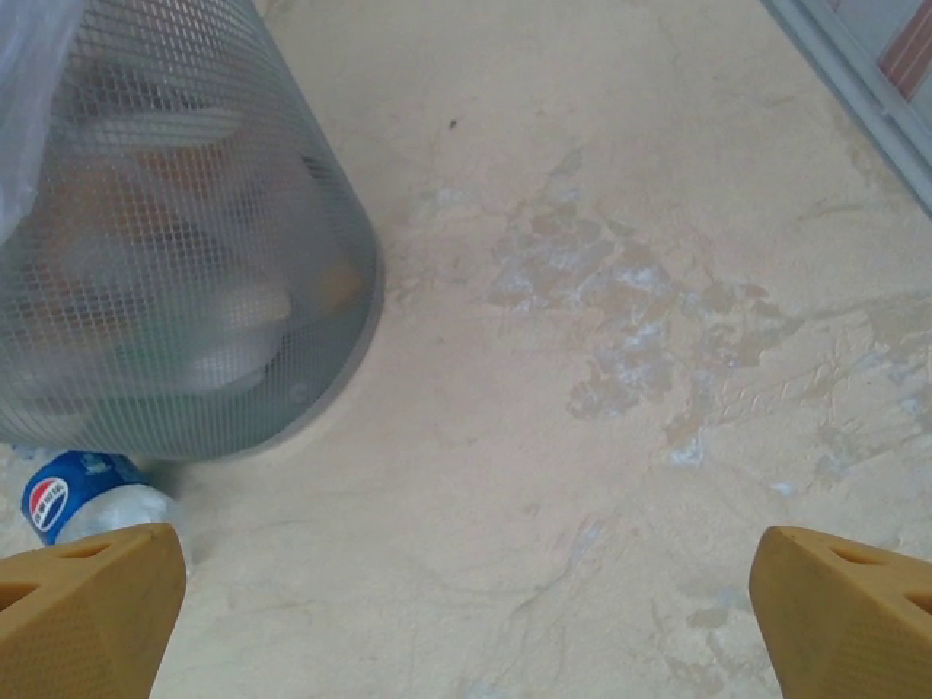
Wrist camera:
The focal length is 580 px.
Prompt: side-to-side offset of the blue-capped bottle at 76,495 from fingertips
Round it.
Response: 20cm to the left.

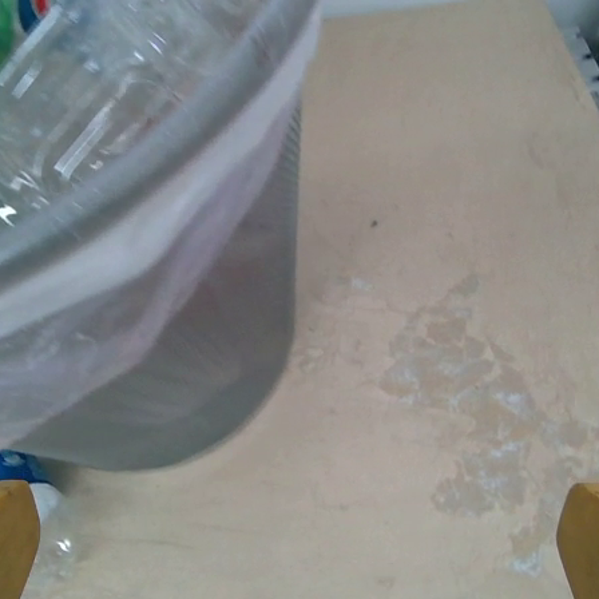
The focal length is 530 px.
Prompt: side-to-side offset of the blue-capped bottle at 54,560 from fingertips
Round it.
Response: 15cm to the left.

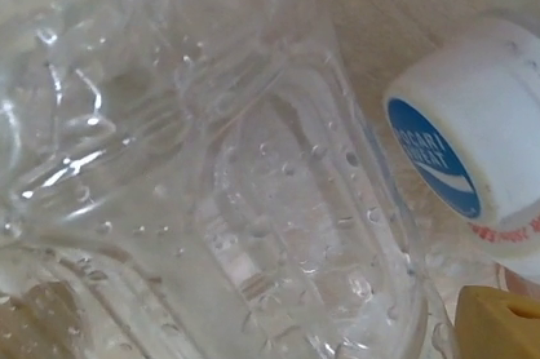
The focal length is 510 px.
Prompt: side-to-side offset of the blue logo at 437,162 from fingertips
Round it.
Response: 3cm to the right.

